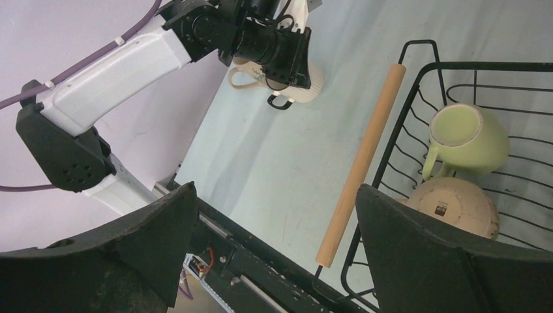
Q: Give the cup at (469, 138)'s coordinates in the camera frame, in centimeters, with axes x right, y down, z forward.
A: (22.0, -2.1, 32.1)
